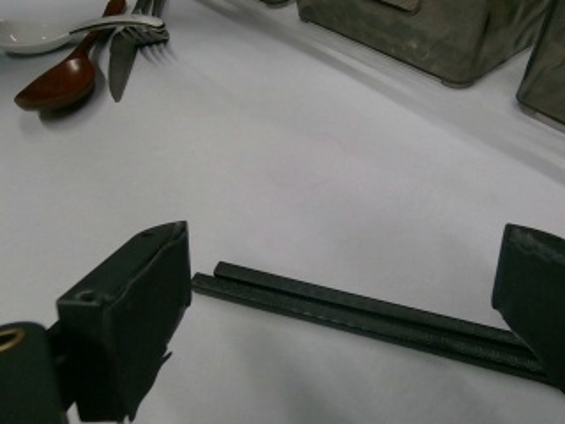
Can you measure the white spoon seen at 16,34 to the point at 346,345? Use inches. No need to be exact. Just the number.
13
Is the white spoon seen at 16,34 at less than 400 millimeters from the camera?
Yes.
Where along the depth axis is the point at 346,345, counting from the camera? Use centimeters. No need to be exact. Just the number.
13
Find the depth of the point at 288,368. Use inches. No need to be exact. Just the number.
5
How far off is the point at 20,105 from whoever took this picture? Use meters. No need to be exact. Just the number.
0.23
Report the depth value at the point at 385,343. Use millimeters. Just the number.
123
